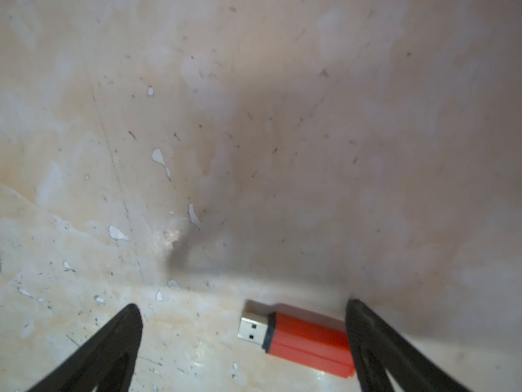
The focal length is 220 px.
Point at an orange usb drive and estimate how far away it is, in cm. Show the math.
Position in the image: (297, 340)
Endpoints: (293, 361), (305, 321)
Size in the image = √((305 - 293)² + (361 - 321)²) = 42 px
Real size ≈ 1.9 cm
Depth = focal length · real size / size in the image = 220 · 1.9 / 42 = 10.0 cm
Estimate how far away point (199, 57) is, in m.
0.084
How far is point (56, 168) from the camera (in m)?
0.106
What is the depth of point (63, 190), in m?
0.109
